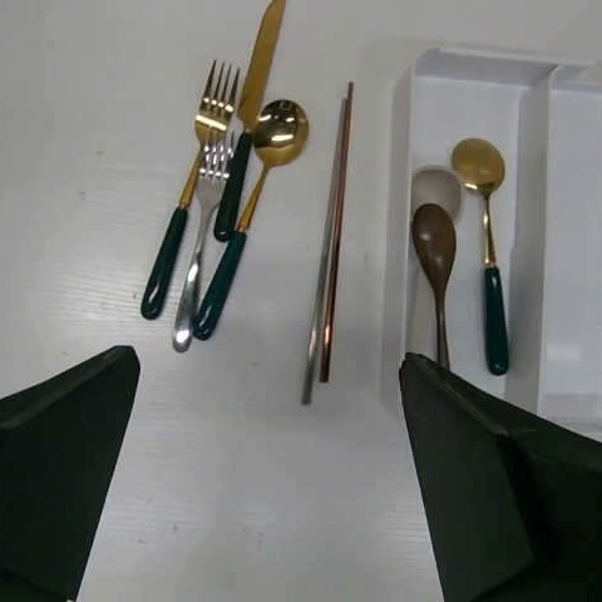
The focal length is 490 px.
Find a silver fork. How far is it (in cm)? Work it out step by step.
Position in the image: (215, 172)
Opposite edges: (183, 351), (221, 132)
Size in the image = √((221 - 183)² + (351 - 132)²) = 222 px
Physical size ≈ 16.3 cm
Distance from the camera = focal length × physical size / size in the image = 490 × 16.3 / 222 = 36.0 cm
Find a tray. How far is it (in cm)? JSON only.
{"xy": [577, 126], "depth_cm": 38.7}
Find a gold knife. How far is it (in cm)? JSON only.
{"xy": [256, 78], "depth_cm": 36.5}
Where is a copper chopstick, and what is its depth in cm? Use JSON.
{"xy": [349, 105], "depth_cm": 37.1}
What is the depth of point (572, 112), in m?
0.387
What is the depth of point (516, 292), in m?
0.376
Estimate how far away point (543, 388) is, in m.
0.382
